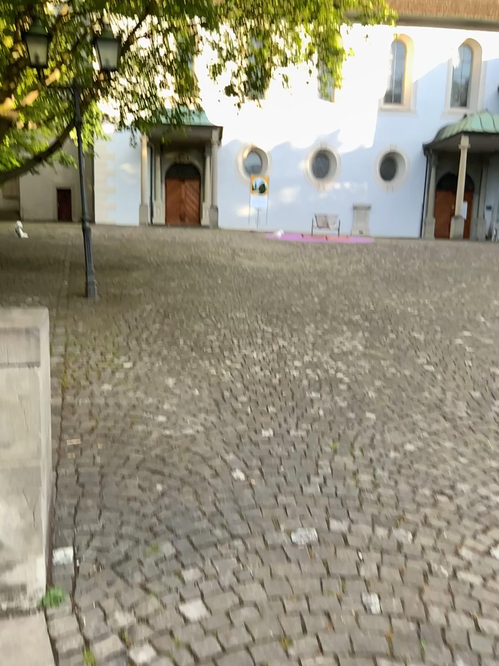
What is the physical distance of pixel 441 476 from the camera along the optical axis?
280 centimetres

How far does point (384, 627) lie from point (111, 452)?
1.72m

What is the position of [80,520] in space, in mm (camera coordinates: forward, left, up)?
(2291, 694, -803)

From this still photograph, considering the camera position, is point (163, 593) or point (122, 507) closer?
point (163, 593)

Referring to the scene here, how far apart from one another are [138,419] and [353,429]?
1342 mm

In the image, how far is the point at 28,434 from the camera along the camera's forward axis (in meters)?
1.75

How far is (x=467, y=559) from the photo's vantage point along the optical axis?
6.93 feet

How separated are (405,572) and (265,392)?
2124 mm

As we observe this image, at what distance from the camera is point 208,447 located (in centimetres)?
308

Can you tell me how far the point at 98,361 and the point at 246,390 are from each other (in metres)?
1.38

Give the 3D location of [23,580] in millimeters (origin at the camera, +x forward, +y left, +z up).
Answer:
(1752, 711, -803)

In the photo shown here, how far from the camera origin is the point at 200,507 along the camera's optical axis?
96.0 inches

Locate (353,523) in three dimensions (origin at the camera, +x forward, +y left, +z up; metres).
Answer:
(2.34, -0.44, -0.83)

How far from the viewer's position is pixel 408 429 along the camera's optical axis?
3.42 m

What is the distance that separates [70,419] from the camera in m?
3.43

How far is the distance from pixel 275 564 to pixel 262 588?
0.14 meters

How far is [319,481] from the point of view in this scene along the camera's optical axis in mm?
2719

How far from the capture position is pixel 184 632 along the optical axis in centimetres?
170

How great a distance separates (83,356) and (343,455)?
2627 millimetres
